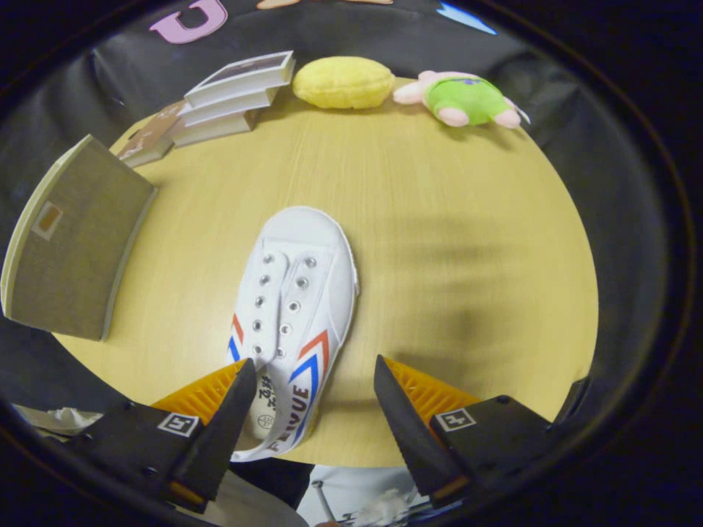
Between the surface at column 337, row 394 and the surface at column 166, row 244, what's closest to the camera? Answer: The surface at column 337, row 394.
Between the surface at column 201, row 182 and the surface at column 145, row 396, what's closest to the camera? Answer: The surface at column 145, row 396.
Between the surface at column 201, row 136 and the surface at column 259, row 358, what's closest to the camera? Answer: The surface at column 259, row 358.
Guess how far the surface at column 414, row 126 is from the lens. Answer: 309 millimetres.
